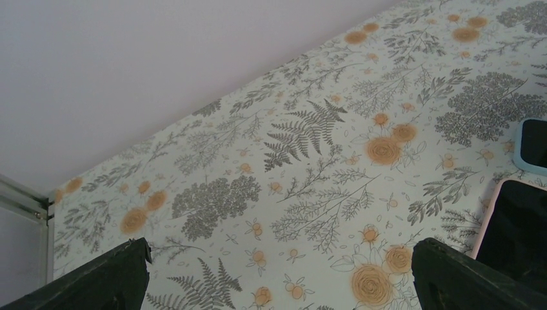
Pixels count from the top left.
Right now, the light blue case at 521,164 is 362 mm from the gripper tips.
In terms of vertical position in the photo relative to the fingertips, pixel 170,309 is further down.
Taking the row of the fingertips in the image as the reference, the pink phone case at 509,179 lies above it.
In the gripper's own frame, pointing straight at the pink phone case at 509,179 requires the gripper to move down.
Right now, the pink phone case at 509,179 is 345 mm from the gripper tips.
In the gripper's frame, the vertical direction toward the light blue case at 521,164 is down.
